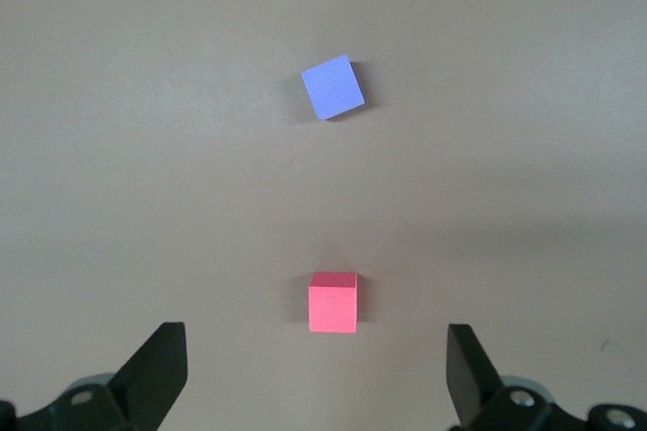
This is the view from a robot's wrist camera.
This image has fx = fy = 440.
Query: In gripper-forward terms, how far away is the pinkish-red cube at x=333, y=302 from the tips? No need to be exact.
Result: ~16 inches.
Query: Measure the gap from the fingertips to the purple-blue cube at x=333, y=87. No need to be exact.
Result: ~16 inches.
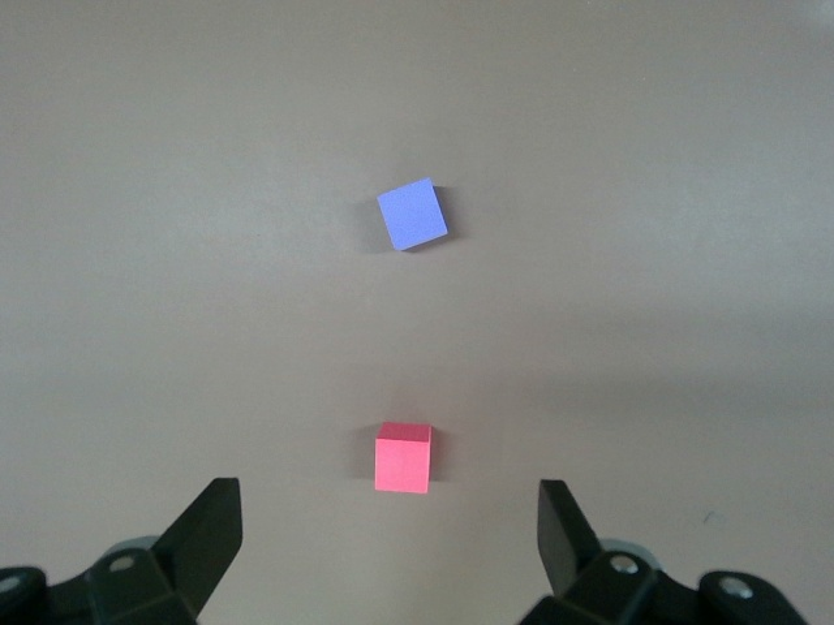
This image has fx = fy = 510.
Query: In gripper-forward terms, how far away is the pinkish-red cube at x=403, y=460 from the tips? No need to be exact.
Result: ~16 inches.
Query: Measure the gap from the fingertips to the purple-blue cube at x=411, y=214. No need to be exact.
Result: ~16 inches.
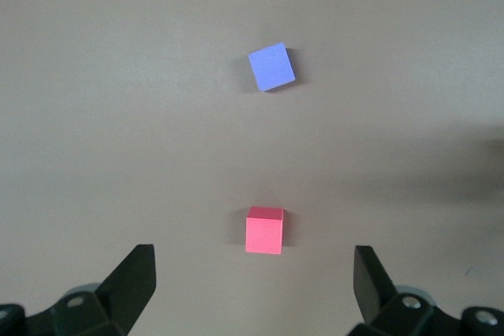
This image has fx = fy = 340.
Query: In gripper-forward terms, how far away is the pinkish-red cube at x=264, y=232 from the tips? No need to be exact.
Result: ~16 inches.
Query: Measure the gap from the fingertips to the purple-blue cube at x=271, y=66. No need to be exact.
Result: ~16 inches.
